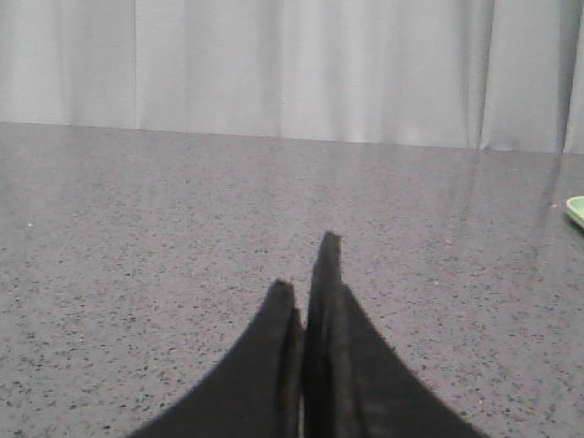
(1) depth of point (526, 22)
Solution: The camera is 70.9 centimetres from point (526, 22).
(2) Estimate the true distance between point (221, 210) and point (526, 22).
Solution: They're about 45.4 centimetres apart.
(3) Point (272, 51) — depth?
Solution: I'd say 73.4 centimetres.
